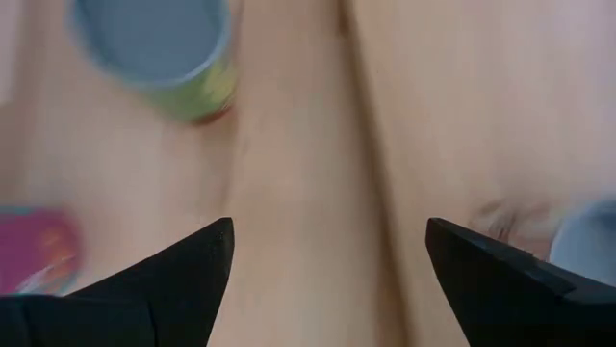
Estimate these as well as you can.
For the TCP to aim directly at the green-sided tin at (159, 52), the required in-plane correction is 0.075 m to the left and 0.058 m up.
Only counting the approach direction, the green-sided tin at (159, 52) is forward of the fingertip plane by 0.051 m.
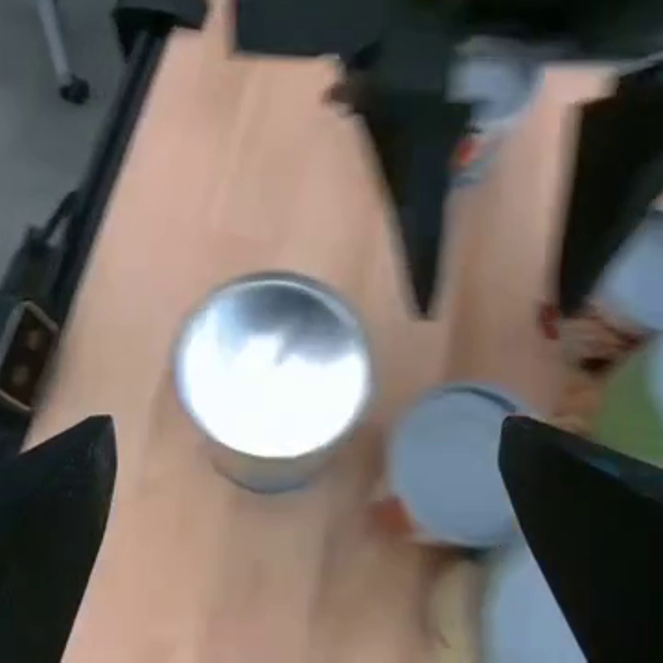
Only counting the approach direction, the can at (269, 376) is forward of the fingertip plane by 0.078 m.
